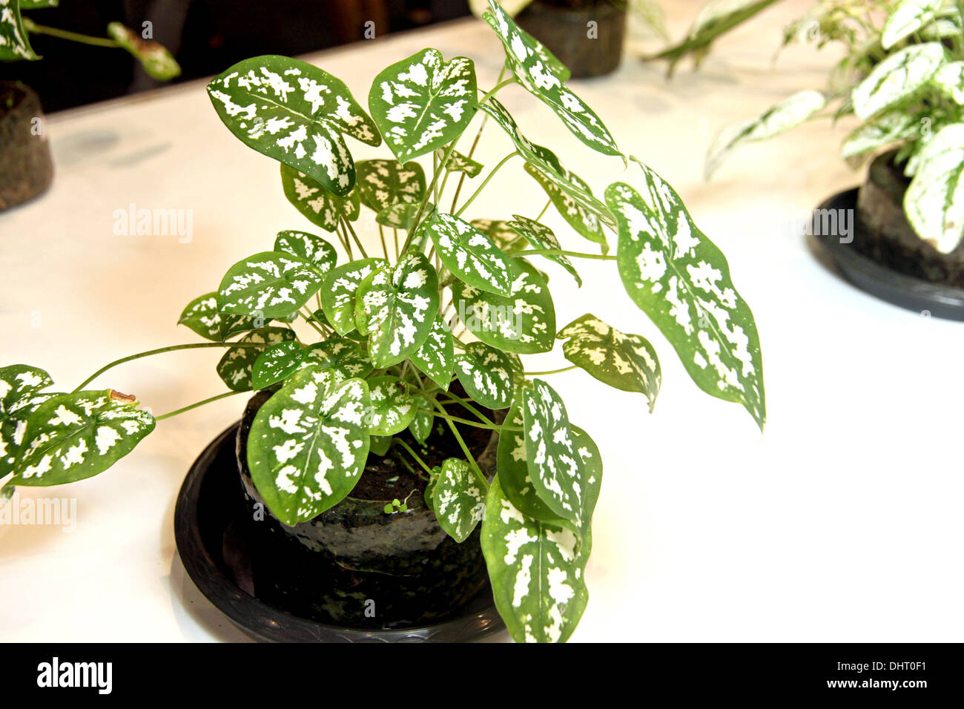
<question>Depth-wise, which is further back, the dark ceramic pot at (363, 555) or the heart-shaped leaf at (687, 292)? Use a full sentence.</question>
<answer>Seen from the camera, of the dark ceramic pot at (363, 555) and the heart-shaped leaf at (687, 292) the further one is the dark ceramic pot.</answer>
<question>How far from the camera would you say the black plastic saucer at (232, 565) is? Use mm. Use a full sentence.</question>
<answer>The distance from the camera to the black plastic saucer at (232, 565) is 726 millimetres.</answer>
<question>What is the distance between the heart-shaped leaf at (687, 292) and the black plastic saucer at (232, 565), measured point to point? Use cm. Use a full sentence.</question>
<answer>A straight line from the heart-shaped leaf at (687, 292) to the black plastic saucer at (232, 565) would be 28.7 centimetres long.</answer>
